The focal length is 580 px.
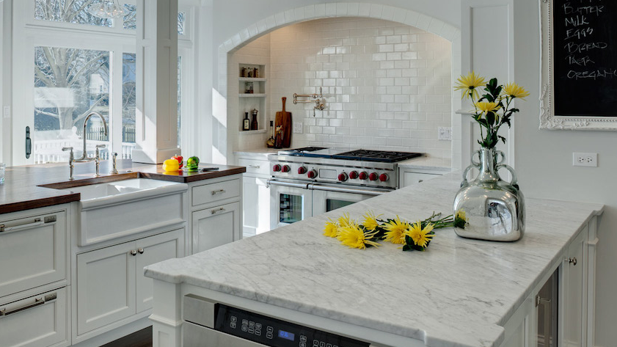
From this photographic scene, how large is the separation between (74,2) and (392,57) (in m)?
3.41

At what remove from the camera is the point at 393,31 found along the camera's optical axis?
5.68 meters

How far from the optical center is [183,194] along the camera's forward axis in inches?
157

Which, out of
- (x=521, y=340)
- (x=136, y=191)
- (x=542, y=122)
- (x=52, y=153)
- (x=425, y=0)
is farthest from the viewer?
(x=52, y=153)

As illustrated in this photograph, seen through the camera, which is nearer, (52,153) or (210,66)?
(52,153)

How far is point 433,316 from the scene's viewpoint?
1455mm

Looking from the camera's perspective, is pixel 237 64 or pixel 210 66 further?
pixel 210 66

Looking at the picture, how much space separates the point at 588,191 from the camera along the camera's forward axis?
3.10 meters

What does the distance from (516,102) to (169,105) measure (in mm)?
2722

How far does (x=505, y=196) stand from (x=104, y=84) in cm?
529

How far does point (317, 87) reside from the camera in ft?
20.4

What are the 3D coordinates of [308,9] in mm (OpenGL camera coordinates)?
(-2, 1529, -5382)

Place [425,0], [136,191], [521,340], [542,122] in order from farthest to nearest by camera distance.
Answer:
[425,0]
[136,191]
[542,122]
[521,340]

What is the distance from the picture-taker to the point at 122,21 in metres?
6.48

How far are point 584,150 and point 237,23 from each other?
376 cm

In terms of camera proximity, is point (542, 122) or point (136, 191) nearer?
point (542, 122)

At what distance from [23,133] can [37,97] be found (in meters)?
0.39

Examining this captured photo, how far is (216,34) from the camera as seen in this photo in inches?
235

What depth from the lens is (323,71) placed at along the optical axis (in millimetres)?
6150

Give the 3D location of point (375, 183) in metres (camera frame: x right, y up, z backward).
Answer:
(0.57, -0.09, -5.04)

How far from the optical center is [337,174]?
526 cm

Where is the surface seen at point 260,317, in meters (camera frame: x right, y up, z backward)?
(-0.13, -0.40, -1.62)

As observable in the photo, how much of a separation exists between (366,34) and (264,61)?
1.22 meters
